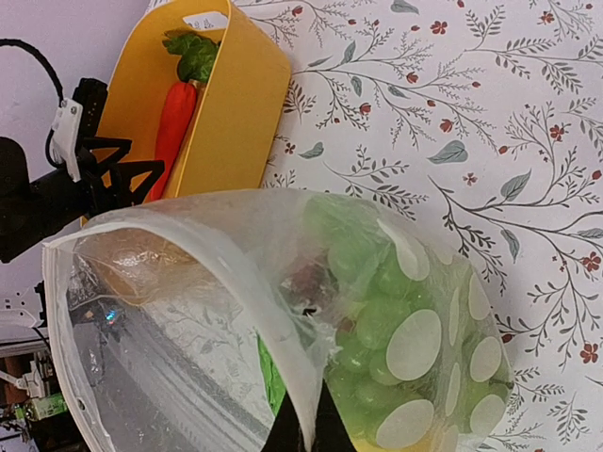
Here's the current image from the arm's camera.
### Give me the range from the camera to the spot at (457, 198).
0.239 m.

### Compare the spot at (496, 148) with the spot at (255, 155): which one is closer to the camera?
The spot at (496, 148).

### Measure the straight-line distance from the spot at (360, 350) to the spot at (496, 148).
0.216 m.

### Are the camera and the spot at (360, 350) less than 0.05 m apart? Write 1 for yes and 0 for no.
0

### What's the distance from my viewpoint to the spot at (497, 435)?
0.206 m.

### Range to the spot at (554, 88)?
0.192 m.

